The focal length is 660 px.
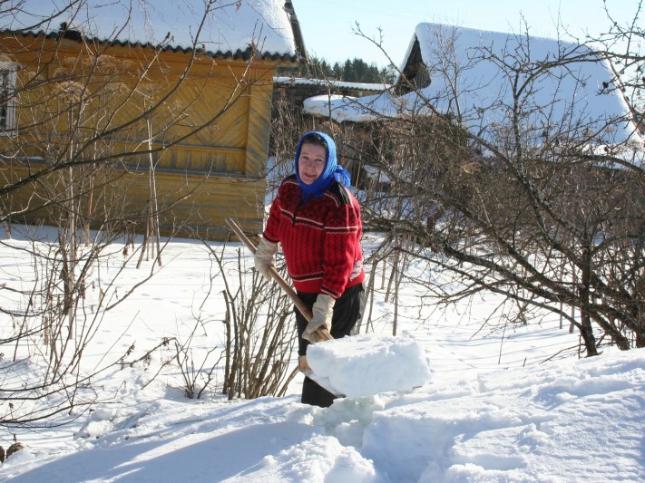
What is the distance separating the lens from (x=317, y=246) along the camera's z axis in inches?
127

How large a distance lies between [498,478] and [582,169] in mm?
4129

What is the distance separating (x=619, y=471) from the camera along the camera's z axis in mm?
1871

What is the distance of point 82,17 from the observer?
8.84 metres

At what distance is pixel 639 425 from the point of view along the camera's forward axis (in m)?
2.08

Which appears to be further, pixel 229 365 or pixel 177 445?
pixel 229 365

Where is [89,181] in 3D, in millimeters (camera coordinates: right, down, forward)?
(-1952, -501, 5498)

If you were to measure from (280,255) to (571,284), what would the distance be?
235 centimetres

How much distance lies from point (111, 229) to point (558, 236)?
11.9 ft

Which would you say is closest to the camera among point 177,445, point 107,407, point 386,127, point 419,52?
point 177,445

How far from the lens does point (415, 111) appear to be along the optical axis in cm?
550

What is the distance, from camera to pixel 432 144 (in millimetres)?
5234

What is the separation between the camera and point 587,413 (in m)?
2.18

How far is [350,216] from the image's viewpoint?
10.4 ft

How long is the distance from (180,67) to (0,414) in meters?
7.42

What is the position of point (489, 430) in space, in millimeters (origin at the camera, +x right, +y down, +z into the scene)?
(562, 638, 2235)

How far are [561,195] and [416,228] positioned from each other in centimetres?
114

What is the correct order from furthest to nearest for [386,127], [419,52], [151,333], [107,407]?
[419,52] > [151,333] > [386,127] > [107,407]

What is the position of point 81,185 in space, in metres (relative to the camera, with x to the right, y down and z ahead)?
(-1.77, -0.41, 4.82)

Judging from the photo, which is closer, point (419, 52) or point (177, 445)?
point (177, 445)

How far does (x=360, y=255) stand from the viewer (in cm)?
349

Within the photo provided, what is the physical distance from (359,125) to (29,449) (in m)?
12.9

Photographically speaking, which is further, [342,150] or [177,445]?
[342,150]
